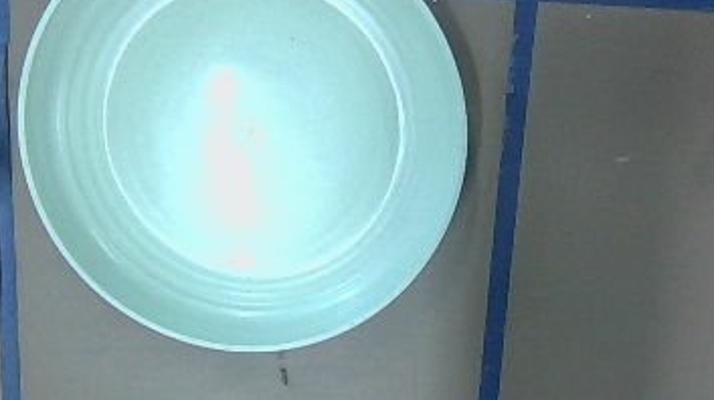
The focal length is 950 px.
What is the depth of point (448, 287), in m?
0.455
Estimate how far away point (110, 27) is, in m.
0.414
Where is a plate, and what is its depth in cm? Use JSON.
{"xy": [245, 116], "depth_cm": 43.0}
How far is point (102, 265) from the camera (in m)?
0.433
